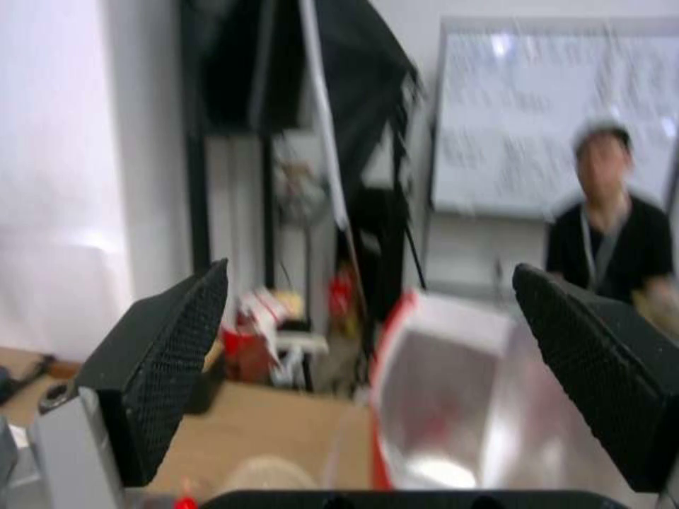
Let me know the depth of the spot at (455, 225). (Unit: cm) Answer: 268.2 cm
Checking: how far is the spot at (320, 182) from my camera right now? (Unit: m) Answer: 2.568 m
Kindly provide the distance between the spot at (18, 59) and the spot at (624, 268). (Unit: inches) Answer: 83.1 in
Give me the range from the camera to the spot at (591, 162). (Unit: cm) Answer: 148.0 cm
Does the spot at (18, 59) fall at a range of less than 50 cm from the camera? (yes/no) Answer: no
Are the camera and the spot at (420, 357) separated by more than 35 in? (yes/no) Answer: no
